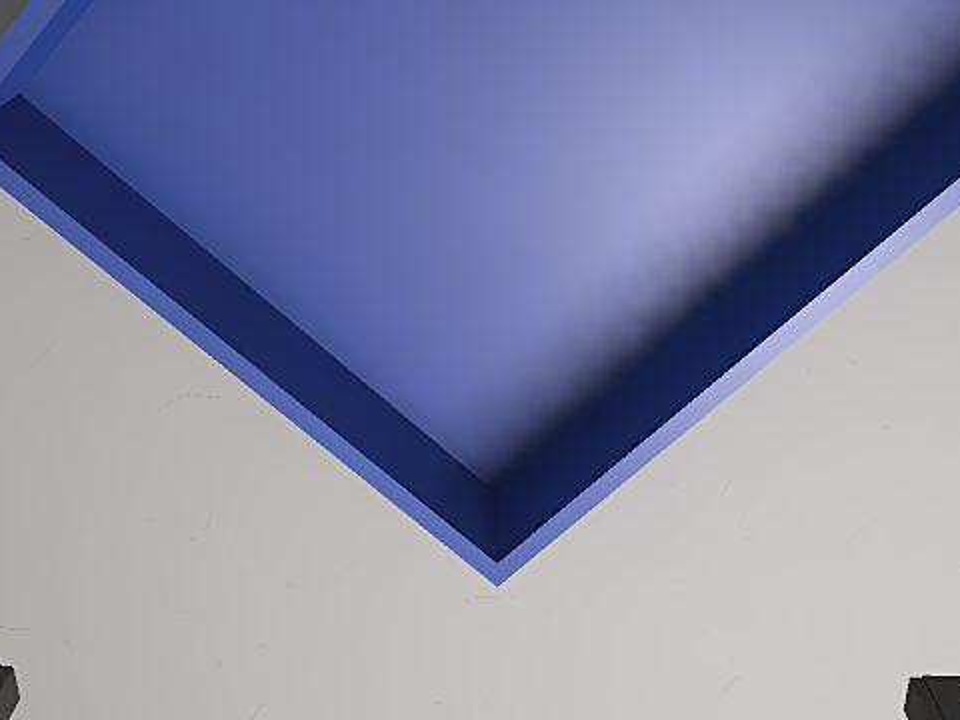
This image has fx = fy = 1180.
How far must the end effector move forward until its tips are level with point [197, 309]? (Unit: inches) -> About 11.1 in
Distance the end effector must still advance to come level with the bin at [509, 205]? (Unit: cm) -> About 32.6 cm
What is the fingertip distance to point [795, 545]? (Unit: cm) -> About 41.3 cm
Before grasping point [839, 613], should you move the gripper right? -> Yep
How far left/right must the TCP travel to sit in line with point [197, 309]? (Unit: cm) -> 10.1 cm to the left
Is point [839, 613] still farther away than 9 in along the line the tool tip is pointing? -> Yep
